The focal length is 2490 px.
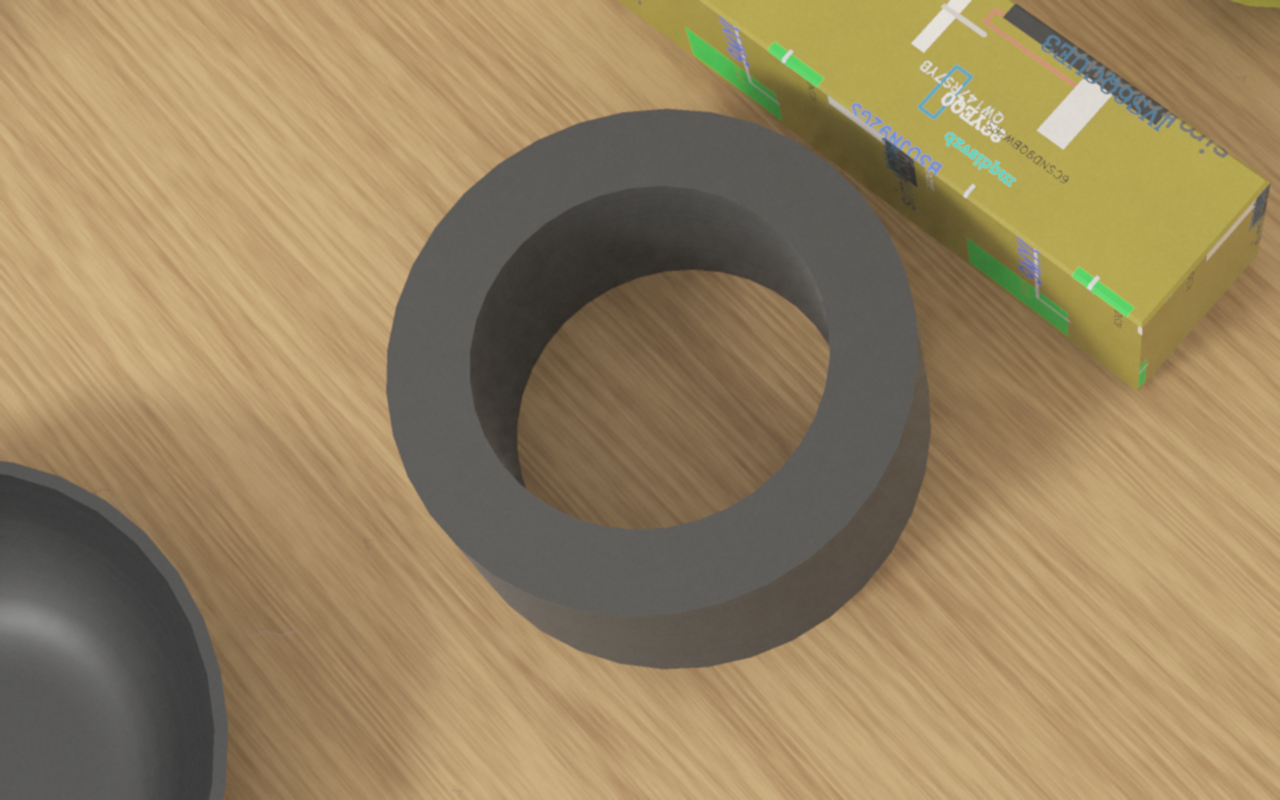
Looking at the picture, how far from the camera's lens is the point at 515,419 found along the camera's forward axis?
56.8cm

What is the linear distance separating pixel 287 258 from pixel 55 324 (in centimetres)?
5.9

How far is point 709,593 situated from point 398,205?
5.72 inches

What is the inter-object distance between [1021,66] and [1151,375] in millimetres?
74

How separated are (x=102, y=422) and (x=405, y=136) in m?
0.099

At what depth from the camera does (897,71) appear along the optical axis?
0.538 m

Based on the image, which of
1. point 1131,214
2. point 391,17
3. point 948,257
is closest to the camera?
point 1131,214

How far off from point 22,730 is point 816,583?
0.185 m

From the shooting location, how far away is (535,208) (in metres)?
0.534

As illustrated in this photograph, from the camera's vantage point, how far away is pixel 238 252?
596mm

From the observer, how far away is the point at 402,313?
1.742ft

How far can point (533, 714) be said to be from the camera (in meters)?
0.547

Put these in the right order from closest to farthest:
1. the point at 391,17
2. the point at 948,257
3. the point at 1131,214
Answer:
1. the point at 1131,214
2. the point at 948,257
3. the point at 391,17

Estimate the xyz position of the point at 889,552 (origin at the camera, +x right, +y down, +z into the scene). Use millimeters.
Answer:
(54, 33, 544)

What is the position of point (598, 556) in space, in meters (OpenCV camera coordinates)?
(-0.008, 0.032, 0.506)

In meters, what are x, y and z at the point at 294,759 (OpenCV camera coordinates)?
(-0.077, 0.080, 0.553)

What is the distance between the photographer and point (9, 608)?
56.8cm

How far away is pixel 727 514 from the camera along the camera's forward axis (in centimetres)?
50.5

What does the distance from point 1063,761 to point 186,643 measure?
18.9 centimetres

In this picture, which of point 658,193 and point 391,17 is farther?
point 391,17

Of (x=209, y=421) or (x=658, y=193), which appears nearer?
(x=658, y=193)

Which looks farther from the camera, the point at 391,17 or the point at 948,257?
the point at 391,17

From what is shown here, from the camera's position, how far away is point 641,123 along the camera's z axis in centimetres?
53.6
